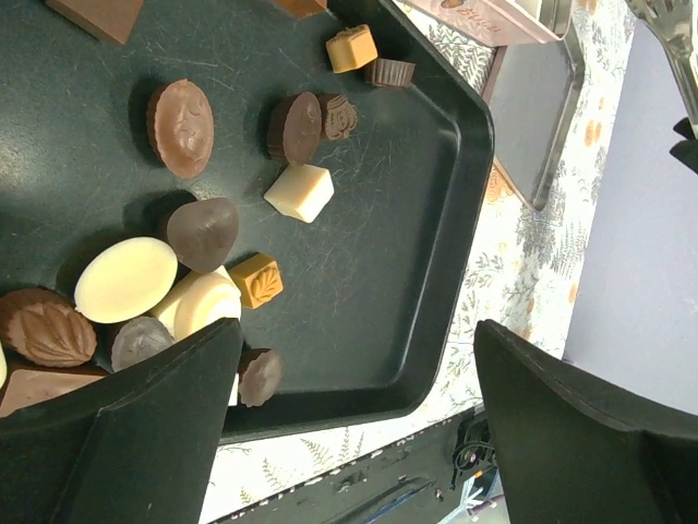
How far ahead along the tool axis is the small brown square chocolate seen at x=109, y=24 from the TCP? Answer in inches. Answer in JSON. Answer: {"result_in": 3.2}
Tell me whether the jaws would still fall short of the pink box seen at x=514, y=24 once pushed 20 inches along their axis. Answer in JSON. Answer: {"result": false}
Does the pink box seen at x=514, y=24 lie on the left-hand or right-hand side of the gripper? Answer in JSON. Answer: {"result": "right"}
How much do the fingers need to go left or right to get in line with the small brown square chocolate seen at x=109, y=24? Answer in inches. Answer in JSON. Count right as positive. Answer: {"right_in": -3.3}
